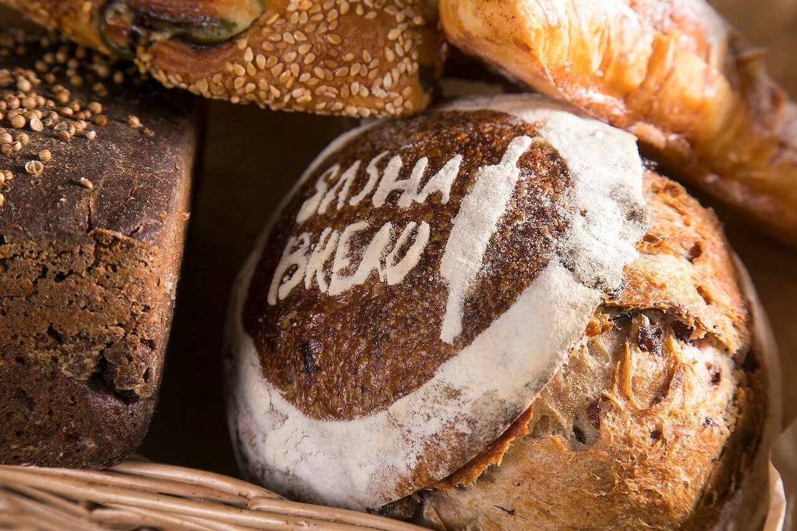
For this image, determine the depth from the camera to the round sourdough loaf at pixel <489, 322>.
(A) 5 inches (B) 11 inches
(B) 11 inches
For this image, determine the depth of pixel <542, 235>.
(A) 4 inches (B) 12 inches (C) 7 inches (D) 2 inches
(B) 12 inches
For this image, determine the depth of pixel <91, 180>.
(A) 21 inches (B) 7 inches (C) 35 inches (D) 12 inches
(D) 12 inches
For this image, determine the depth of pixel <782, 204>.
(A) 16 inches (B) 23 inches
(A) 16 inches
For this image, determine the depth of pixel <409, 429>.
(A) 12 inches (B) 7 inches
(A) 12 inches
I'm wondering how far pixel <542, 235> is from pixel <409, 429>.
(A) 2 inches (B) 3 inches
(B) 3 inches
